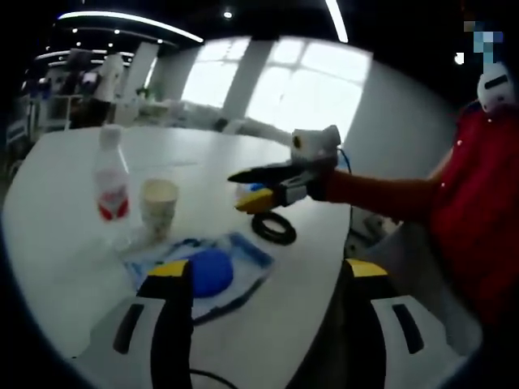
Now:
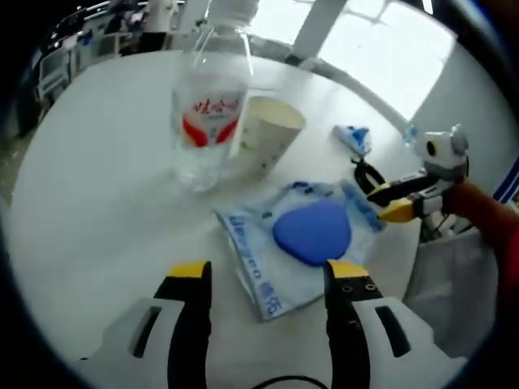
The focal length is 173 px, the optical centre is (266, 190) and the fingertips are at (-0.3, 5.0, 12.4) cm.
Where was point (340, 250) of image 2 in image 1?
[220, 285]
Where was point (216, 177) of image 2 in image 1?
[128, 240]
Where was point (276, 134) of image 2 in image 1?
[156, 207]
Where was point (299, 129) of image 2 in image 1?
[174, 200]
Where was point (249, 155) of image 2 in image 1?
[146, 223]
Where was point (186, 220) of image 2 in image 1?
[109, 269]
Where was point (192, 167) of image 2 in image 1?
[110, 234]
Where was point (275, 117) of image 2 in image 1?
[151, 195]
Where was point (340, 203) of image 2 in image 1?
[225, 250]
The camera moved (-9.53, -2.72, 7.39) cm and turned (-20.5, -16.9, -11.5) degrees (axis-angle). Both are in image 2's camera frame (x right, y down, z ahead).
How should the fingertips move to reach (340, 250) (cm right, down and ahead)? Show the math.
In image 1: (220, 285)
Lens distortion: too large to triangulate
Estimated depth ~ 17.2 cm
Right of the camera ~ 8.2 cm
Down from the camera ~ 6.7 cm
Offset = (right, down, depth) - fingertips = (8.2, 6.7, 17.2) - (-0.3, 5.0, 12.4) = (8.5, 1.7, 4.8) cm
Between the fingers? no
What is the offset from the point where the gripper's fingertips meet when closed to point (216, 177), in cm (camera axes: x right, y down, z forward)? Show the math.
In image 1: (128, 240)
Lens distortion: too large to triangulate
Estimated depth ~ 17.1 cm
Right of the camera ~ -5.2 cm
Down from the camera ~ -1.3 cm
Offset = (right, down, depth) - fingertips = (-5.2, -1.3, 17.1) - (-0.3, 5.0, 12.4) = (-4.9, -6.3, 4.7) cm
Between the fingers? no
